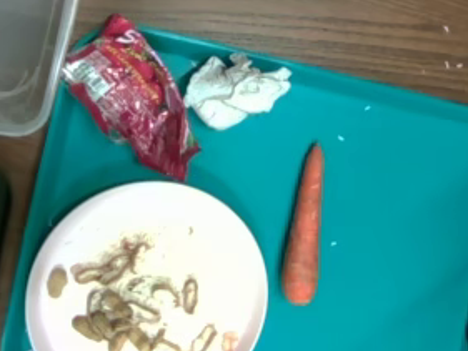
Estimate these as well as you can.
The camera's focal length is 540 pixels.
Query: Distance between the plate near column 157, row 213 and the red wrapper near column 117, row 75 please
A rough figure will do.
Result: 11 centimetres.
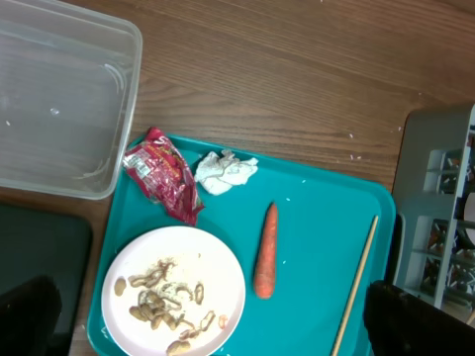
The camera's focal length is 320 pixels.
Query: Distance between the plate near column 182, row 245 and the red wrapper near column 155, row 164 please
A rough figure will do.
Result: 11 centimetres.
